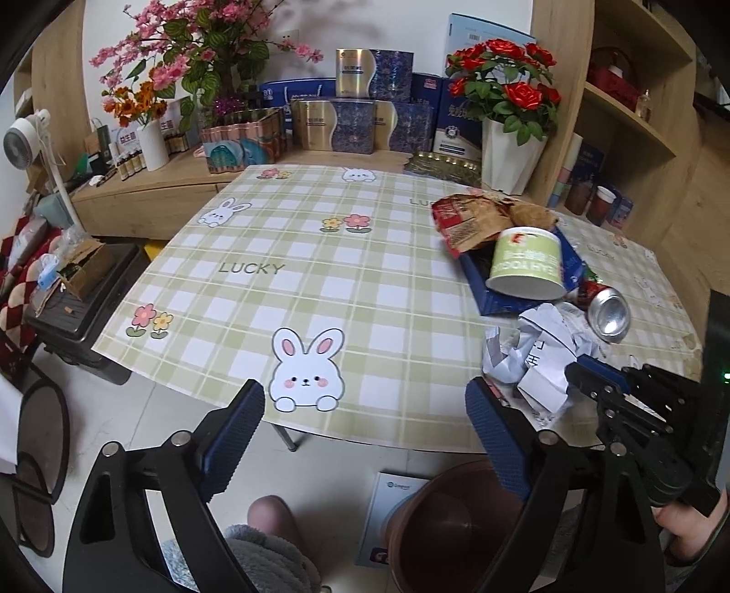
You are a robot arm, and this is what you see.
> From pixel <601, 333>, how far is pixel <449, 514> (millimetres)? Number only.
402
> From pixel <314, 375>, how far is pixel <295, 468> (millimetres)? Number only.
506
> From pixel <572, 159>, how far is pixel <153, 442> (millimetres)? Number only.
1411
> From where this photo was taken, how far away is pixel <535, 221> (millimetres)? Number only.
254
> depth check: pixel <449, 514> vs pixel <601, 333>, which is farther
pixel <449, 514>
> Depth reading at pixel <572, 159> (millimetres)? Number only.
506
